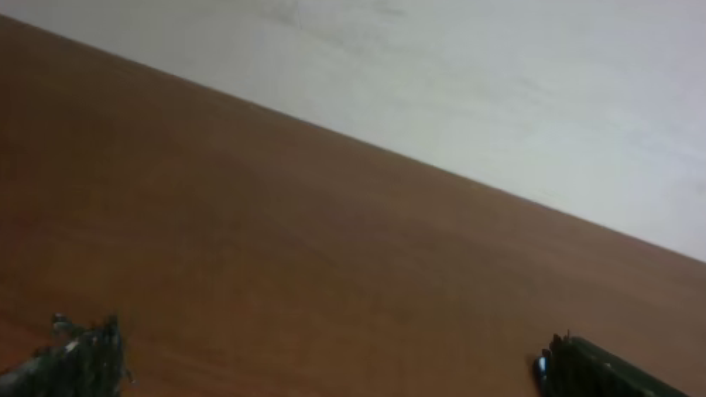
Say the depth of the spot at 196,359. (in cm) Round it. 29cm
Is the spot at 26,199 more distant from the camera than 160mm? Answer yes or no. yes
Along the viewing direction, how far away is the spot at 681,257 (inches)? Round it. 24in
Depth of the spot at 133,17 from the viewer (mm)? 592mm
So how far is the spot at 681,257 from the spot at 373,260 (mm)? 468mm
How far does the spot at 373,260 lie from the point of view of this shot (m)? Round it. 0.42m
